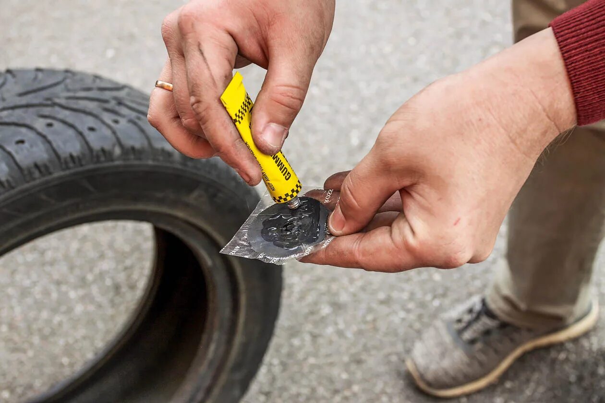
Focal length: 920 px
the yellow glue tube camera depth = 45.8 centimetres
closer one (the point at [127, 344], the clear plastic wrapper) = the clear plastic wrapper
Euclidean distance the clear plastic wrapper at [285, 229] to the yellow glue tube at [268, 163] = 5.0 centimetres
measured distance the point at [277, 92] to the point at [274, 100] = 0.4 centimetres
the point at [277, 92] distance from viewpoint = 44.9 centimetres
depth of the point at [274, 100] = 44.8 centimetres
